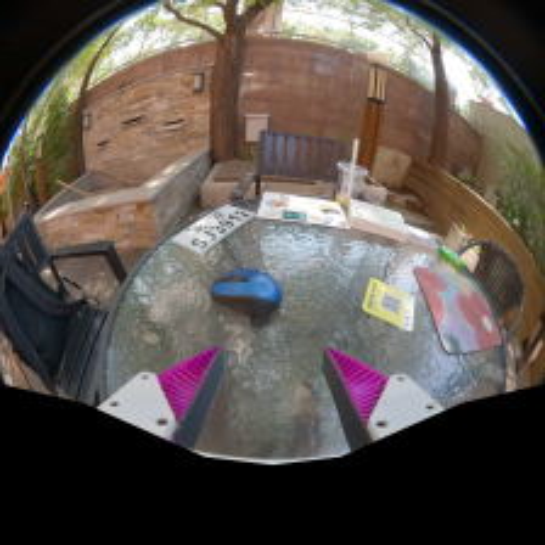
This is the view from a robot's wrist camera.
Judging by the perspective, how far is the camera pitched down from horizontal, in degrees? 42°
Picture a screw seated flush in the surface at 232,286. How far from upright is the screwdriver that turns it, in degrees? 27°
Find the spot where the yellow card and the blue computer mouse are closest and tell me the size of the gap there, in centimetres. 12 centimetres
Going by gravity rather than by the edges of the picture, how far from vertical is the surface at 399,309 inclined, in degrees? 89°
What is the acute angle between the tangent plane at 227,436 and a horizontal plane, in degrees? 0°
